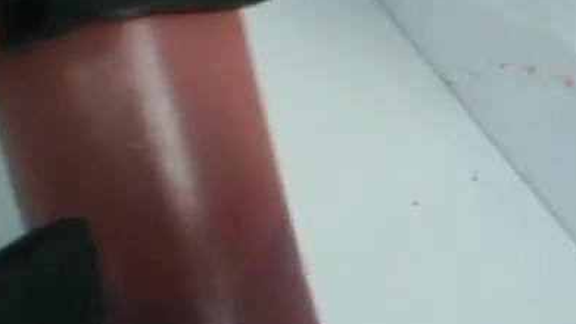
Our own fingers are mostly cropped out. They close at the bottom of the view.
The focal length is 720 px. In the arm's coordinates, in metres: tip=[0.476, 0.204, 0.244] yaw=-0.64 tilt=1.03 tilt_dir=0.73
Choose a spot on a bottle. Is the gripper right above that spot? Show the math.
Bottle: at (167, 224)
Spot straight below the gripper: below the image
Error right in the image ≈ -0.038 m
Error up in the image ≈ 0.013 m
Image right, in the arm's axes = (cos(yaw), sin(yaw)) = (cos(-0.64), sin(-0.64)) = (0.802, -0.597)
Image up, in the arm's axes = (-sin(yaw), cos(yaw)) = (0.597, 0.802)
Move = error right × image right + error up × image up = -0.038 × (0.802, -0.597) + 0.013 × (0.597, 0.802) = (-0.023, 0.033) m
New position = tip + move = (0.476, 0.204) + (-0.023, 0.033) = (0.453, 0.237) m
Length of the move = √((-0.023)² + 0.033²) = 0.040 m
Lined up (within 0.02 m)? 0.040 ≥ 0.02, so no
